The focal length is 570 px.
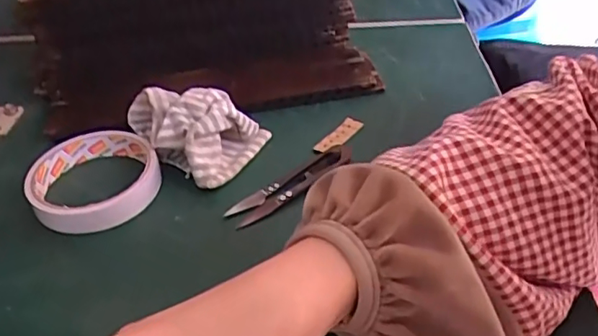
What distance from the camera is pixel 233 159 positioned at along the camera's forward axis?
0.414m

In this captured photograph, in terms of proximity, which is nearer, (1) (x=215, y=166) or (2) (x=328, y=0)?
(1) (x=215, y=166)

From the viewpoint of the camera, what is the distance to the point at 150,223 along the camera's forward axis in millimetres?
372

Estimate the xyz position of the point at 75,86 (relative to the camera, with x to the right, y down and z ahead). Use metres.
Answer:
(-0.194, -0.071, 0.491)

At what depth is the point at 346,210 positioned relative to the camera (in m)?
0.242

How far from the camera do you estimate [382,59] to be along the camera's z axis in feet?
1.690

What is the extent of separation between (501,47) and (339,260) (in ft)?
2.677

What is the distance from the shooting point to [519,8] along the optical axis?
1221mm

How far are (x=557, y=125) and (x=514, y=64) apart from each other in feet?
2.383

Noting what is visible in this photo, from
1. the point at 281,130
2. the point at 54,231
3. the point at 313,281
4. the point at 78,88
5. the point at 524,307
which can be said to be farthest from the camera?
the point at 78,88

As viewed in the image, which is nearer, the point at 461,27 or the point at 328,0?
the point at 328,0

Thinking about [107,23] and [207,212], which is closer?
[207,212]

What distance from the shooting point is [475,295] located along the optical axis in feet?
0.758

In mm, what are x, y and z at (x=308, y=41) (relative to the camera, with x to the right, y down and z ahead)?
(9, -116, 518)

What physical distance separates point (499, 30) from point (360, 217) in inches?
45.17

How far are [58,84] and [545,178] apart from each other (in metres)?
0.400

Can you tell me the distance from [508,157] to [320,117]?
0.717ft

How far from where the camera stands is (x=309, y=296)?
0.218 m

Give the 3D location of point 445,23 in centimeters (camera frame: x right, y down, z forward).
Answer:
(14.9, -14.6, 57.3)

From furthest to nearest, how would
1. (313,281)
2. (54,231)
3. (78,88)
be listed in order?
(78,88) → (54,231) → (313,281)

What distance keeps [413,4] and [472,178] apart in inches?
16.83

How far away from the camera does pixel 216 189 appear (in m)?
0.391

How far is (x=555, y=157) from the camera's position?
0.286 meters
